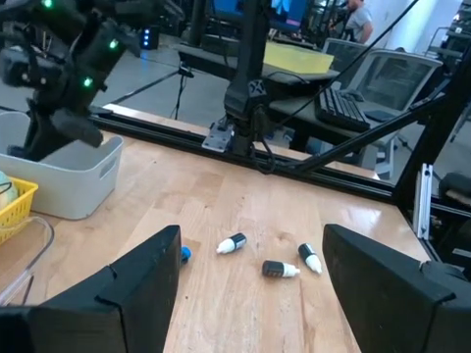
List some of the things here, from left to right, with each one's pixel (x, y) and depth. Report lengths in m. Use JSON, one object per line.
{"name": "small black white bottle", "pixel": [236, 241], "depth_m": 0.446}
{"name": "small black white bottle", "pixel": [270, 268], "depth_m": 0.411}
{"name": "small black white bottle", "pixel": [306, 252], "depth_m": 0.454}
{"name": "black keyboard", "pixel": [337, 110], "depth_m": 0.891}
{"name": "gray mesh office chair", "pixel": [390, 78], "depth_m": 1.643}

